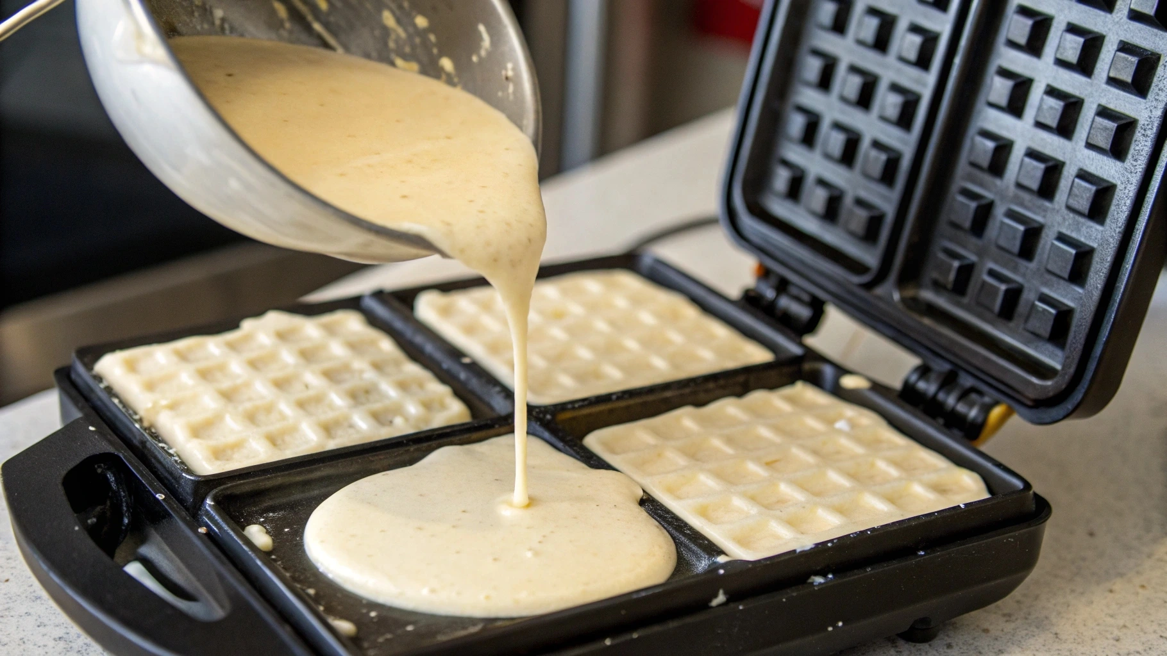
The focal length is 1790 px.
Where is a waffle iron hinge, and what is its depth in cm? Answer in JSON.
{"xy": [953, 402], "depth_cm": 66.5}
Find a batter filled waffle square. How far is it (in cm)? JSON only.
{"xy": [783, 469], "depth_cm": 63.7}
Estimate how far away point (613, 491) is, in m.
0.598
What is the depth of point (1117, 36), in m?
0.615
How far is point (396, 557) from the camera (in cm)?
55.3
